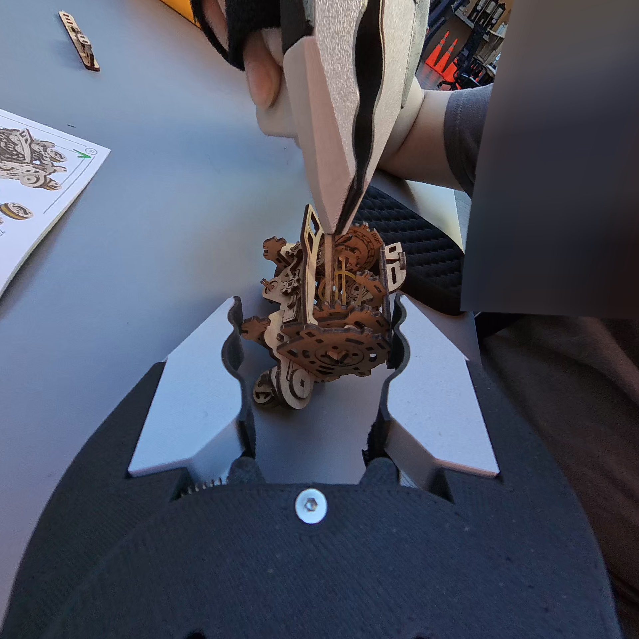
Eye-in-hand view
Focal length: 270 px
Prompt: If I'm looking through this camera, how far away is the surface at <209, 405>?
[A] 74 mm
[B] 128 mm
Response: A

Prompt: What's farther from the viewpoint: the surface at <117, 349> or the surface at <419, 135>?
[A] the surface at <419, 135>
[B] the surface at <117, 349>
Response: A

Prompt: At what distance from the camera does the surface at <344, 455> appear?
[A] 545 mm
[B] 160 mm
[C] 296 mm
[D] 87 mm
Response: B

